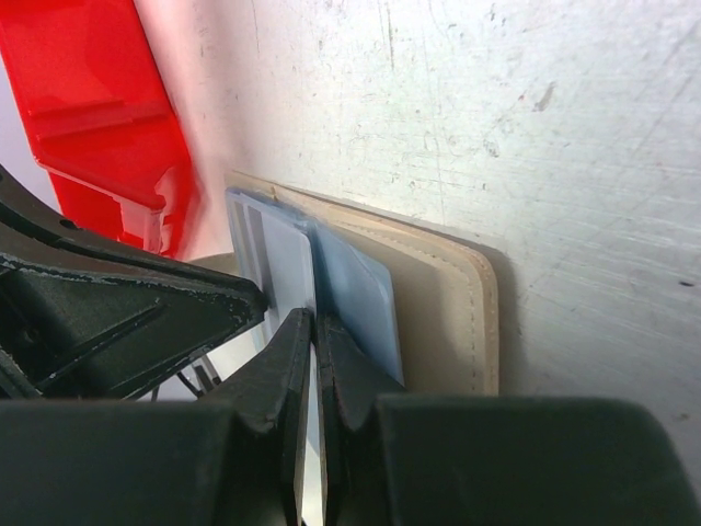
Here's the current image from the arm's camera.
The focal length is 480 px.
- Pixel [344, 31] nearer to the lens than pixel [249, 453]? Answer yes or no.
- No.
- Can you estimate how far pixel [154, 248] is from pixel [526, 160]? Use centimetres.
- Approx. 29.6 centimetres.
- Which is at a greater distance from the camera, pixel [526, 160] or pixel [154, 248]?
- Pixel [154, 248].
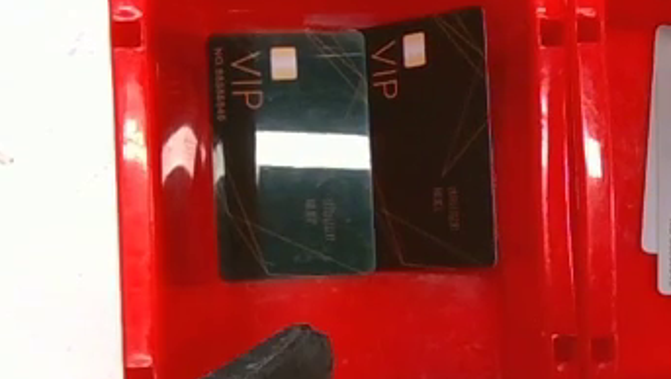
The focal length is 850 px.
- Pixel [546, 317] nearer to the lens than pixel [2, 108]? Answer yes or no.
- Yes.
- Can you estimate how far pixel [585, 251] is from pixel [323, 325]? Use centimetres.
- Approx. 11.2 centimetres.
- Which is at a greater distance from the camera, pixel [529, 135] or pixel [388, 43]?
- Pixel [388, 43].
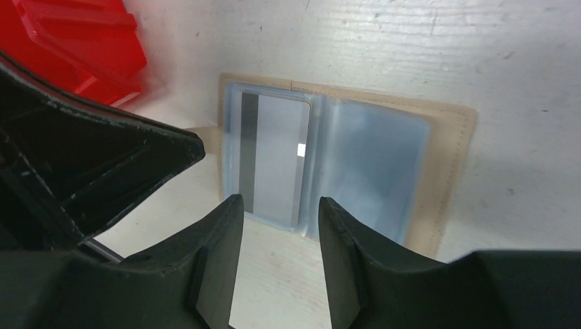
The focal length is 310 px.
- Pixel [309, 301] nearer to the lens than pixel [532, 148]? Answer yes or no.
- No.
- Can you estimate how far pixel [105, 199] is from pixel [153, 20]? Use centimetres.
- Approx. 15.3 centimetres.
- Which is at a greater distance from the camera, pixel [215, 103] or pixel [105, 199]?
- Pixel [215, 103].
